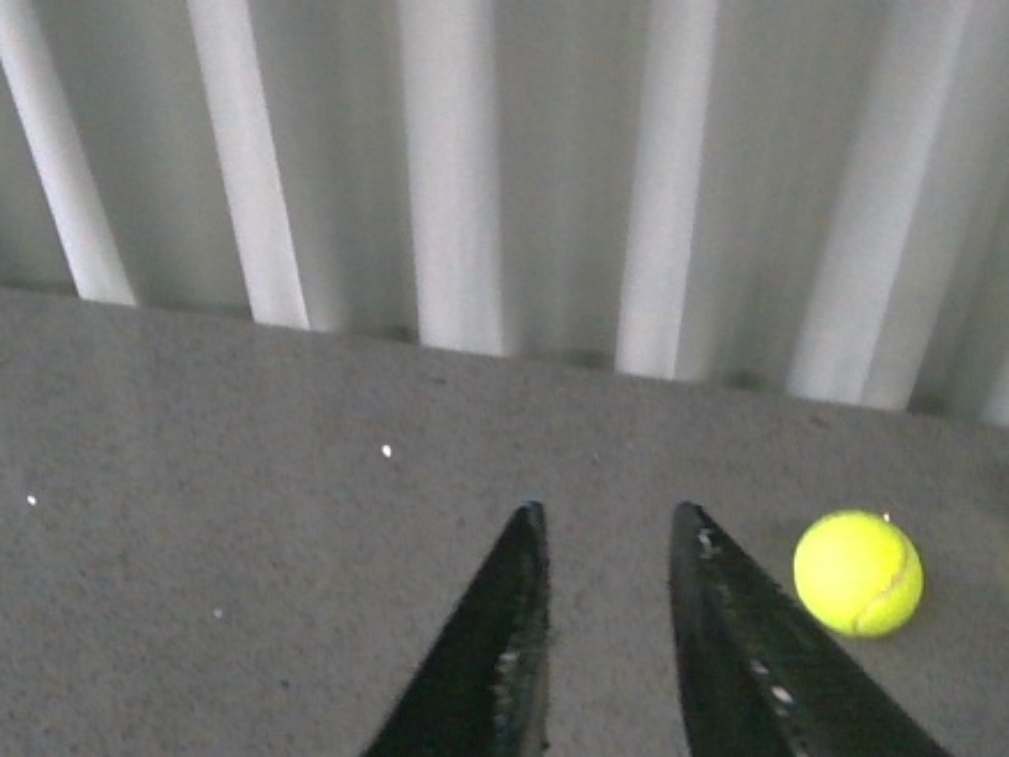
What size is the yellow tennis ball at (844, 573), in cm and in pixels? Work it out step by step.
Real size: about 6.6 cm
Opposite edges: (795, 573), (922, 573)
Size in pixels = 922 - 795 = 127 px
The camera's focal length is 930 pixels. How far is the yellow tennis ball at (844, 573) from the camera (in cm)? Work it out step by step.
Depth = focal length * real size / size in pixels = 930 * 6.6 / 127 = 48.3 cm
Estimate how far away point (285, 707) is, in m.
0.47
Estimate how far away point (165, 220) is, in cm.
70.8
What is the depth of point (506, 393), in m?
0.70
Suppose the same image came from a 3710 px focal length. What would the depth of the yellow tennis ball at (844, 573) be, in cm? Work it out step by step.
Depth = focal length * real size / size in pixels = 3710 * 6.6 / 127 = 192.8 cm
